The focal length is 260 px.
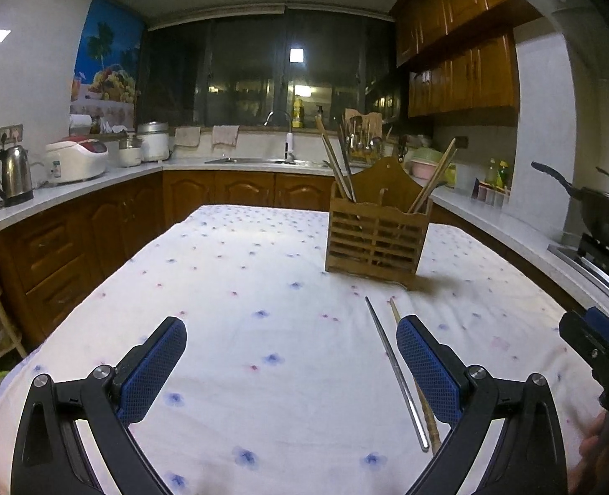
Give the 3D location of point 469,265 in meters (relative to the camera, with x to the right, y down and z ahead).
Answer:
(0.340, 0.038, 0.452)

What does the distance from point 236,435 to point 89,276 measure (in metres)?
1.07

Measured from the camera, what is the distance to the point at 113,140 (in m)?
1.35

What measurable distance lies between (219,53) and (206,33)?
0.927ft

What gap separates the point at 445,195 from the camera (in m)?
1.04

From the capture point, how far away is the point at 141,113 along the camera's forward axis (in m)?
1.78

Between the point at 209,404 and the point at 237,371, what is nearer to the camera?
the point at 209,404

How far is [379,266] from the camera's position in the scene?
36.9 centimetres

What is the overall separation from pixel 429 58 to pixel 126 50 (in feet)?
7.76

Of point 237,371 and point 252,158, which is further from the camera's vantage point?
point 252,158

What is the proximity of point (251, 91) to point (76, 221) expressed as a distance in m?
1.67

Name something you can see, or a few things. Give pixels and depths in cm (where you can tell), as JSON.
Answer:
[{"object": "kettle", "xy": [10, 174]}, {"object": "wok", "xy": [594, 207]}, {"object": "table", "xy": [259, 262], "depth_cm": 40.4}, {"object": "metal chopstick", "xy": [397, 373], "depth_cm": 21.4}, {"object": "slatted wooden utensil holder", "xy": [379, 241], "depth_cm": 36.1}, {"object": "sink", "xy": [256, 160]}]

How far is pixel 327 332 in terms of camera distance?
0.879 ft

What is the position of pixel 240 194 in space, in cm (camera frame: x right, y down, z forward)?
(-35.9, -30.1, 140.5)

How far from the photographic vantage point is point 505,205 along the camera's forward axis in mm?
854

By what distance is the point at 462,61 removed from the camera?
926 mm

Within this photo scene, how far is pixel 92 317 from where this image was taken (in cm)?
21.7

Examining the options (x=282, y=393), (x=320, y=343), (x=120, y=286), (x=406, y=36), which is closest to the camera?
(x=282, y=393)
